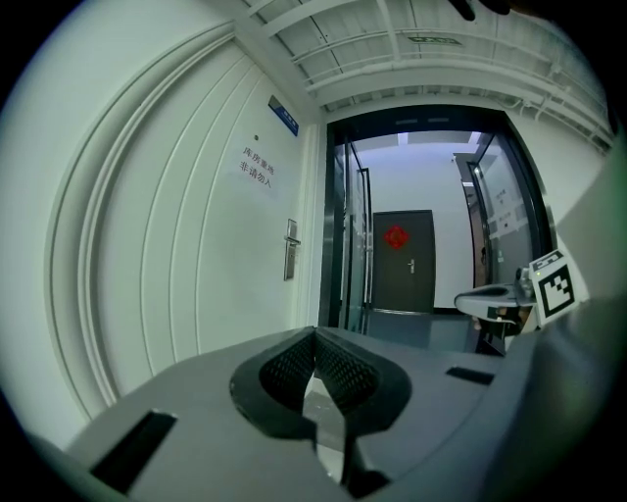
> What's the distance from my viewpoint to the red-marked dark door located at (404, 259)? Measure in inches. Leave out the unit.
117.9
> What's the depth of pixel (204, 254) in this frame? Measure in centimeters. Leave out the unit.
42.1
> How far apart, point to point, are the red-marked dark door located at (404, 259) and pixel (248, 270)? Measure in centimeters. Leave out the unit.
335.3
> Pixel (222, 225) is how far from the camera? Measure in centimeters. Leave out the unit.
48.0
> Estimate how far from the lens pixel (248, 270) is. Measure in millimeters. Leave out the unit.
575
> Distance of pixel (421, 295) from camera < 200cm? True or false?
False
